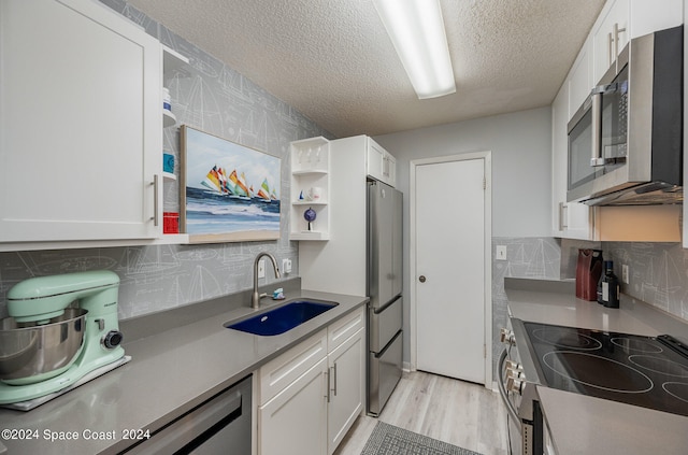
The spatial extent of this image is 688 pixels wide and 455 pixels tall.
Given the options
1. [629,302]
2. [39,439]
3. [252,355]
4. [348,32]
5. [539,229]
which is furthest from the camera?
[539,229]

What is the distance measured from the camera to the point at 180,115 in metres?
1.46

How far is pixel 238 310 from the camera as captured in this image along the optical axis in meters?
1.72

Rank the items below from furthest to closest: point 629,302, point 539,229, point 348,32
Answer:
point 539,229
point 629,302
point 348,32

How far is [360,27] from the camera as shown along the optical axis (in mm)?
1379

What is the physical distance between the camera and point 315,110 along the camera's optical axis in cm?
235

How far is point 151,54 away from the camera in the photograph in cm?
107

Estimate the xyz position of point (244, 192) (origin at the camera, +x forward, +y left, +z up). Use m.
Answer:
(1.81, 0.64, 0.23)

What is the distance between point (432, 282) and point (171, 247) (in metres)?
2.17

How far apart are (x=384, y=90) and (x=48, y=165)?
1.84 meters

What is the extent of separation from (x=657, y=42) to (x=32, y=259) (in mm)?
2066

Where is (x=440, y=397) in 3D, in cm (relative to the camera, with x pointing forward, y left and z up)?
(233, -80, -141)

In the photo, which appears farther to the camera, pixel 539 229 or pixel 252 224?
pixel 539 229

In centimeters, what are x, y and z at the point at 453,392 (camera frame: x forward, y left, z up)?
(241, -94, -141)

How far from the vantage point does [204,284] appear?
62.1 inches

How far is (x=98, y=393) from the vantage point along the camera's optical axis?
0.85m

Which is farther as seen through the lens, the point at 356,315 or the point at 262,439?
the point at 356,315

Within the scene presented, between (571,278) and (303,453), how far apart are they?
221 cm

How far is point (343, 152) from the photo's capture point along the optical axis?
2213 mm

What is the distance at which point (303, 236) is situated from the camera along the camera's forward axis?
2.22m

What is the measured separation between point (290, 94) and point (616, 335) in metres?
2.33

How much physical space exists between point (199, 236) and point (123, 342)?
1.87 ft

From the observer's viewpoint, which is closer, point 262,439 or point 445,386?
point 262,439
